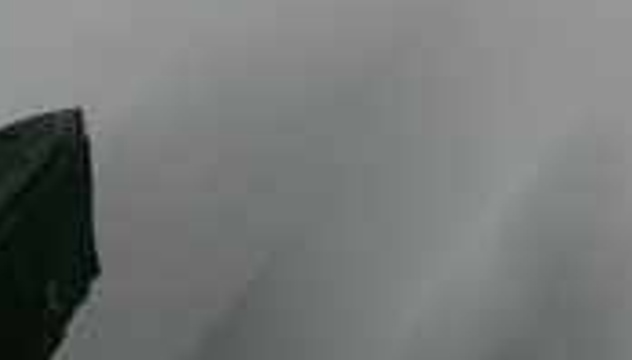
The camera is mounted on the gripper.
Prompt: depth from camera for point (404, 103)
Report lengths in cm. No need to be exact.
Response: 15 cm

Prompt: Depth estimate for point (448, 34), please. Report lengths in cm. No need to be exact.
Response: 16 cm

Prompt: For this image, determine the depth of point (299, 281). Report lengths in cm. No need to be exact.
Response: 14 cm

